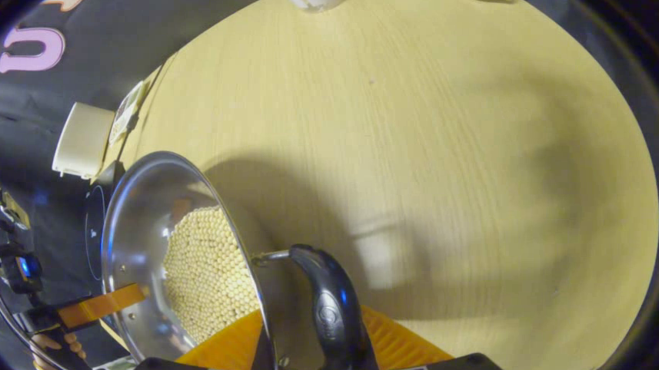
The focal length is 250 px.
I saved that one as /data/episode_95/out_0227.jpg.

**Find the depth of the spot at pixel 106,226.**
The depth is 19 cm.

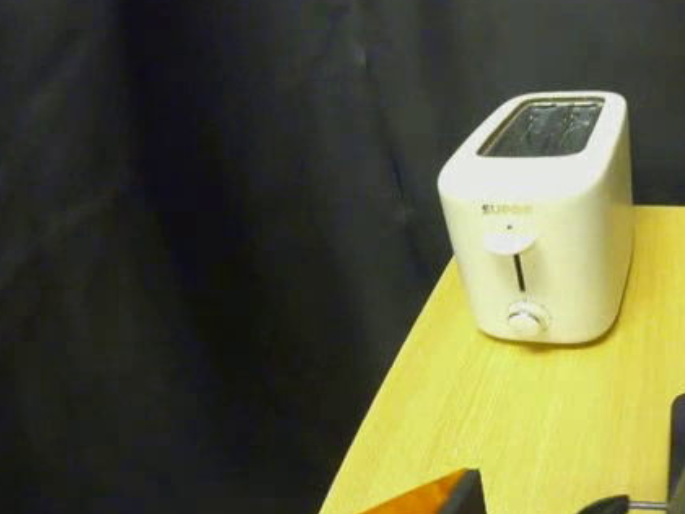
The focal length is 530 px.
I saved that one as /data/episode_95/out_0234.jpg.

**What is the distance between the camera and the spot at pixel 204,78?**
56 cm or so.

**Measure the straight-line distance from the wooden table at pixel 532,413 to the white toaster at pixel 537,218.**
Straight line: 16 cm.

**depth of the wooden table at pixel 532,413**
Around 34 cm.

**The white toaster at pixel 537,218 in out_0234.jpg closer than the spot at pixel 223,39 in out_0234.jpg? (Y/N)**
Y

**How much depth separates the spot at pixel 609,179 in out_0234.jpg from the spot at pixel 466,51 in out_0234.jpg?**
My estimate is 21 cm.

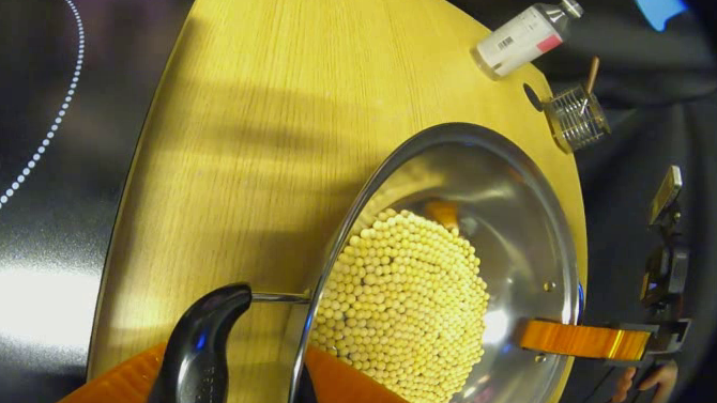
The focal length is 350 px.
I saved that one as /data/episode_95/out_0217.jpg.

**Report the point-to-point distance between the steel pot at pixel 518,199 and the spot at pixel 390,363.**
My estimate is 16 cm.

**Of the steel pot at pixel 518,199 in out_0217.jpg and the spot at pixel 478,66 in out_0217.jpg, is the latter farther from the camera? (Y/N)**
Y

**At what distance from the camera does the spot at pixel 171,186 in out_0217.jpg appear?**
Somewhere near 15 cm.

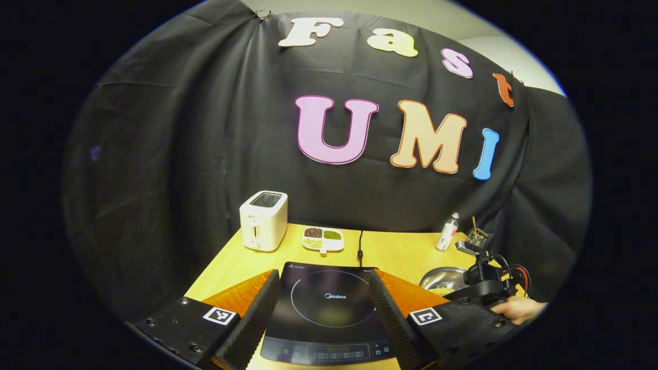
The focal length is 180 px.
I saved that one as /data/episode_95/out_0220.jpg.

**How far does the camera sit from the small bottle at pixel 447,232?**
It's 58 cm away.

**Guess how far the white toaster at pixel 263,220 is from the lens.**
It's 50 cm away.

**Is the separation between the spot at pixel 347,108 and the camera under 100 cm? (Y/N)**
Y

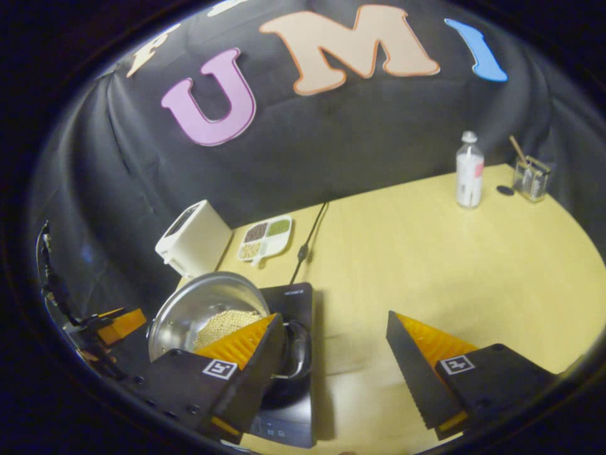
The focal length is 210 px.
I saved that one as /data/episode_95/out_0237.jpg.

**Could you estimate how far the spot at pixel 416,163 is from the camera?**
Looks like 45 cm.

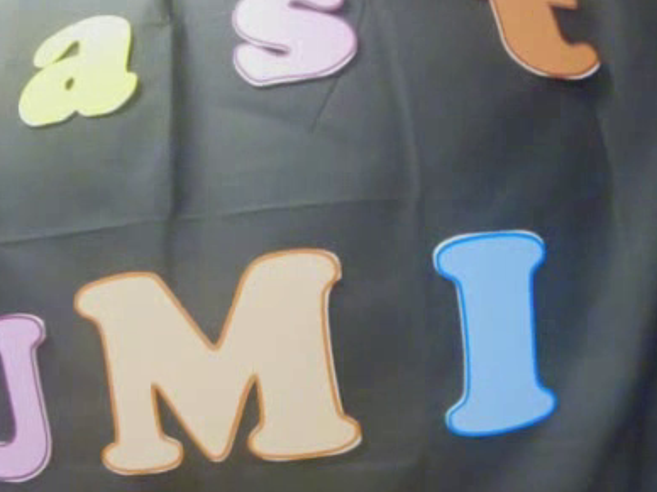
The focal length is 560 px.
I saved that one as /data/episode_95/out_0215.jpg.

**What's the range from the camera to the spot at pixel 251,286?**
Somewhere near 66 cm.

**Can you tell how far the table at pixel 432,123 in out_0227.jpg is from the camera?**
The camera is 16 cm from the table at pixel 432,123 in out_0227.jpg.

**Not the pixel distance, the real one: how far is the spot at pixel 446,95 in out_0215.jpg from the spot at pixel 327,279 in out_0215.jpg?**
I get 33 cm.

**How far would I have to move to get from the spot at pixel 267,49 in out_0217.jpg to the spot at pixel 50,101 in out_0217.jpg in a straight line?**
That's roughly 16 cm.

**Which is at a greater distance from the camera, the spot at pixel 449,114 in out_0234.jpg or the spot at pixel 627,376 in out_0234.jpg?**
The spot at pixel 449,114 in out_0234.jpg.

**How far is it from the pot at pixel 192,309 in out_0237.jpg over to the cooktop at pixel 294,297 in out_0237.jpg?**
Just about 18 cm.

